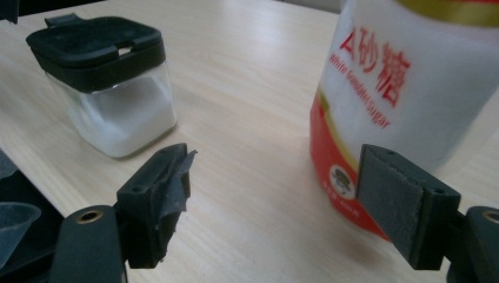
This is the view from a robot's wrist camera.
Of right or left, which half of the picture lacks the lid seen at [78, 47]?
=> right
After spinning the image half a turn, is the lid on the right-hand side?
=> yes
